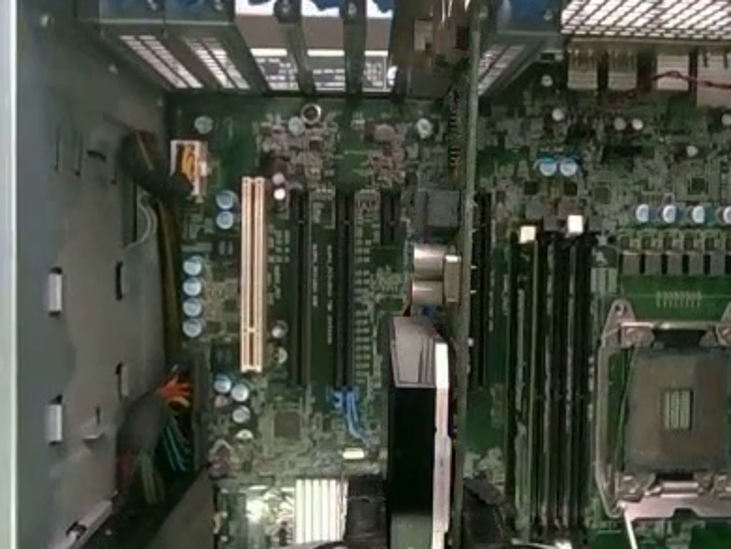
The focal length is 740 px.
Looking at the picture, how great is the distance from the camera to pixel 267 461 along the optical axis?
34.1 cm

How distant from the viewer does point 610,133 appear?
338 mm

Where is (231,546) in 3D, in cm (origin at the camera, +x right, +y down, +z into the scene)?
(-6.2, 12.6, 34.2)

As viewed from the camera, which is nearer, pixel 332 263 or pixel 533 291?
pixel 533 291

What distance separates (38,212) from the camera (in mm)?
206

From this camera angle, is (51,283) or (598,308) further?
(598,308)

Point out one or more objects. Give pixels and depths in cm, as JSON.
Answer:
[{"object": "motherboard", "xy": [353, 150], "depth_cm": 33.8}, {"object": "gpu", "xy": [418, 409], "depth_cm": 13.3}]

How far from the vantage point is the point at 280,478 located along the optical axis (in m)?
0.341

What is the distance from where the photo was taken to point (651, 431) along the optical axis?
0.342 metres

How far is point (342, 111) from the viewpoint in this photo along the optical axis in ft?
1.106

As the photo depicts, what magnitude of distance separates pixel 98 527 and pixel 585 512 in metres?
0.217

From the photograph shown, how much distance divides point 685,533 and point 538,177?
7.21 inches

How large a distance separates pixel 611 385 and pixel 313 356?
0.139 meters

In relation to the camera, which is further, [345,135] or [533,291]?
[345,135]

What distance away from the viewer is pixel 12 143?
192 millimetres

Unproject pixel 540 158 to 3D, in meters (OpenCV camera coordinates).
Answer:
(0.081, -0.054, 0.338)

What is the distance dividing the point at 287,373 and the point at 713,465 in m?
0.205

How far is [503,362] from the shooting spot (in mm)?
341
